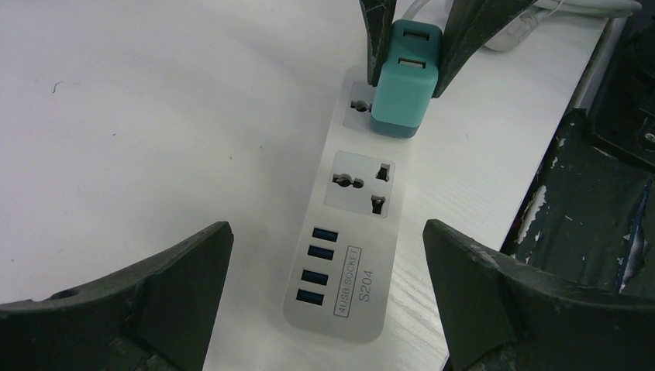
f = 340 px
**Question:** How far does the white power strip at (350, 255) lie from the point of view of this shot? (Unit: millimetres) Roughly is fine. Reply in plain English.
**Answer:** It's roughly 166 millimetres from the lens.

**Question:** Camera-to-teal plug at (404, 85) range? (Unit: millimetres) Roughly is fine. Reply in plain English.
**Answer:** That's 152 millimetres.

**Question:** Pixel (360, 204): less than 240 millimetres from camera? True or false?
**Answer:** true

